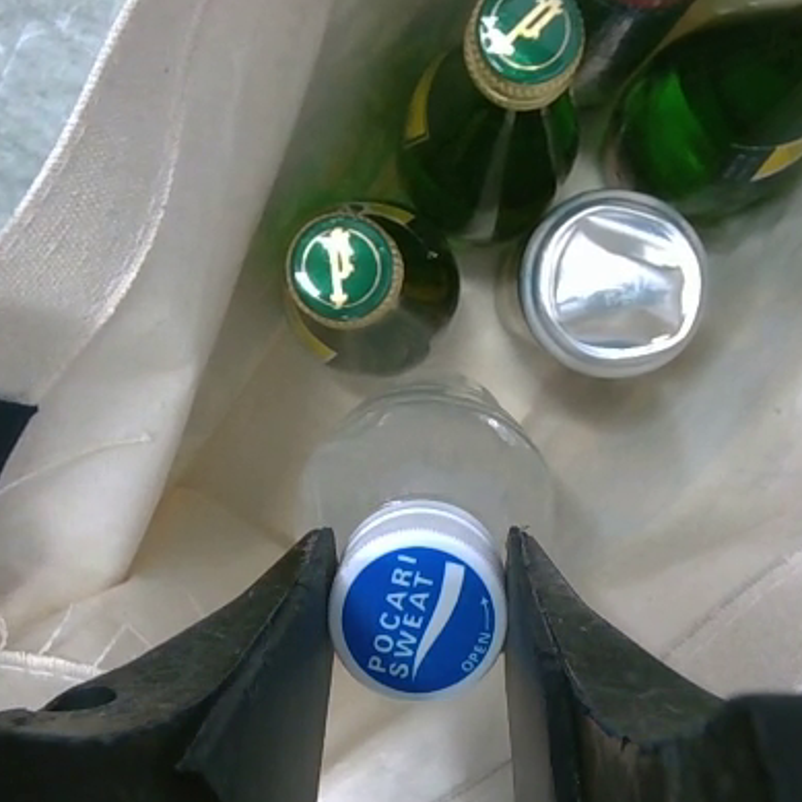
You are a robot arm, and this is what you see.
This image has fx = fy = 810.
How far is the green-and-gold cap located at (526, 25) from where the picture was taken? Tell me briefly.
Depth: 18.8cm.
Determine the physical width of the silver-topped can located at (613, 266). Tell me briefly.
Somewhere near 5.5cm.
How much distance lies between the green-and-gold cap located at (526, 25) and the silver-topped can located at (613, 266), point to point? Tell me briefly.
My estimate is 7.2cm.
